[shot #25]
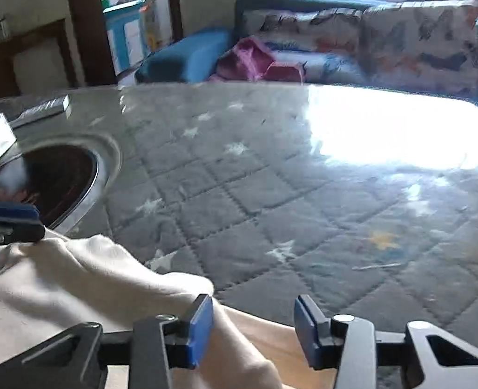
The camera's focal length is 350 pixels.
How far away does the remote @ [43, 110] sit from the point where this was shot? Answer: Approx. 54.3 centimetres
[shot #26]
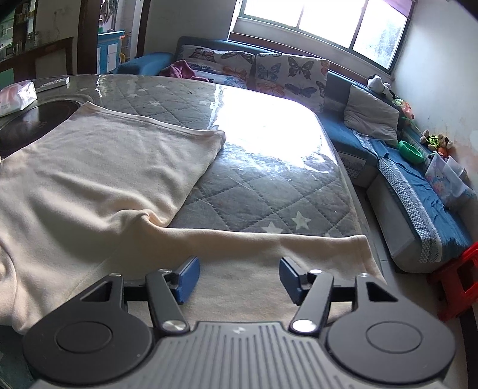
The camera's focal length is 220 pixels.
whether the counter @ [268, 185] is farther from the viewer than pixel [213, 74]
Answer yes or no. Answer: No
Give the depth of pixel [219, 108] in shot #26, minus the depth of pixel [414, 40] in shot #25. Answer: -102.1 centimetres
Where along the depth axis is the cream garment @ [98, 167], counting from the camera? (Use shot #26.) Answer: Approx. 22.0 centimetres
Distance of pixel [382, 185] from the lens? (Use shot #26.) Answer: Approx. 132.3 centimetres
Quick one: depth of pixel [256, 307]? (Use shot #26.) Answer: Approx. 15.7 centimetres
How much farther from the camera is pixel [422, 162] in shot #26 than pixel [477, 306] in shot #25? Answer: 121.8 centimetres
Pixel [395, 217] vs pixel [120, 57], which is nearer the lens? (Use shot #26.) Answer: Pixel [395, 217]
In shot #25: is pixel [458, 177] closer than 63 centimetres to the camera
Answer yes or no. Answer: Yes
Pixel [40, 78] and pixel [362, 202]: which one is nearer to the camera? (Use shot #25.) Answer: Pixel [362, 202]
